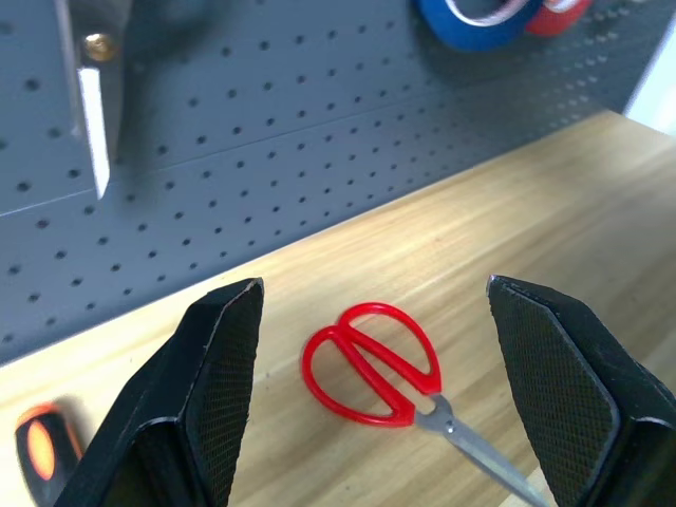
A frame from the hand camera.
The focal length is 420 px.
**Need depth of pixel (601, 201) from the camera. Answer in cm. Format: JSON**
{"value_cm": 42.3}

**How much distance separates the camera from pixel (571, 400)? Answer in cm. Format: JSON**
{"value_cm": 6.9}

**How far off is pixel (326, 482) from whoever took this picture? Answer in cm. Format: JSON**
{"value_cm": 22.4}

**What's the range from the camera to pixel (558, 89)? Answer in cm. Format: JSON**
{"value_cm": 49.4}

